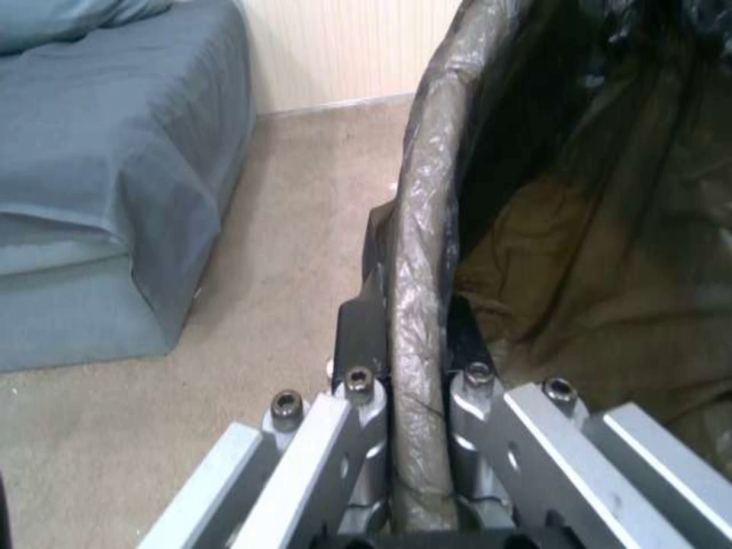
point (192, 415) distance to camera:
588 mm
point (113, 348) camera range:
629 mm
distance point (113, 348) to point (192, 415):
177 mm
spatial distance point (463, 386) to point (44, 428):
729 mm
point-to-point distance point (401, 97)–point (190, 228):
851 mm
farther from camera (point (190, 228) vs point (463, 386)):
Point (190, 228)
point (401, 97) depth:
1219 mm
